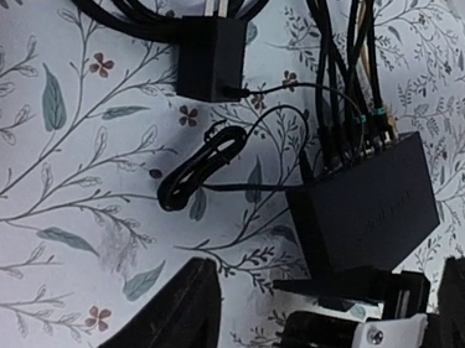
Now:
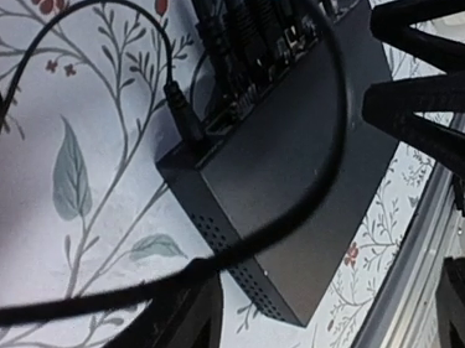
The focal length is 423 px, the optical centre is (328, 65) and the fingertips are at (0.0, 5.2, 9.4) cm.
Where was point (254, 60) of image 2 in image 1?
[344, 152]
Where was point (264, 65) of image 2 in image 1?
[349, 156]
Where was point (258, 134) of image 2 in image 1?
[341, 188]
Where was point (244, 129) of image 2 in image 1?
[335, 182]
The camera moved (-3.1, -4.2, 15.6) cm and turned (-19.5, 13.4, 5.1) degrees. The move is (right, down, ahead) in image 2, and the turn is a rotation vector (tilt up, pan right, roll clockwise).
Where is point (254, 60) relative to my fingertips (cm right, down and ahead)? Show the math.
In image 1: (344, 152)
Lens distortion: small
Without the rotation = (344, 152) rotated by (19.5, -13.4, -5.1) degrees = (245, 9)
Shift in y = 9 - 60 = -51 px
Pixels from centre = 9 - 65 = -56 px
Depth = (focal length * move down - pixels from centre * move ahead) / shift = (423 * (-4.2) - (-56) * 15.6) / (-51) = (-1776.6 - (-873.6)) / (-51) = -903 / (-51) = 17.7 cm
Right of the camera = (x - centre x) * depth / focal length = (254 - 328) * 17.7 / 423 = -3.1 cm
Down from the camera = (y - centre y) * depth / focal length = (60 - 65) * 17.7 / 423 = -0.2 cm
Offset = (right, down, depth) - fingertips = (-3.1, -0.2, 17.7) - (0.0, 5.2, 9.4) = (-3.1, -5.4, 8.3) cm
Is that point where the fingertips would close? no
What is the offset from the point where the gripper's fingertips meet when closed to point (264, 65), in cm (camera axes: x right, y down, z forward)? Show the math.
In image 1: (349, 156)
Lens distortion: small
Without the rotation = (349, 156) rotated by (19.5, -13.4, -5.1) degrees = (250, 12)
Shift in y = 12 - 65 = -53 px
Pixels from centre = 12 - 65 = -53 px
Depth = (focal length * move down - pixels from centre * move ahead) / shift = (423 * (-4.2) - (-53) * 15.6) / (-53) = (-1776.6 - (-826.8)) / (-53) = -949.8 / (-53) = 17.9 cm
Right of the camera = (x - centre x) * depth / focal length = (264 - 328) * 17.9 / 423 = -2.7 cm
Down from the camera = (y - centre y) * depth / focal length = (65 - 65) * 17.9 / 423 = 0.0 cm
Offset = (right, down, depth) - fingertips = (-2.7, 0.0, 17.9) - (0.0, 5.2, 9.4) = (-2.7, -5.2, 8.5) cm
Is that point where the fingertips would close? no
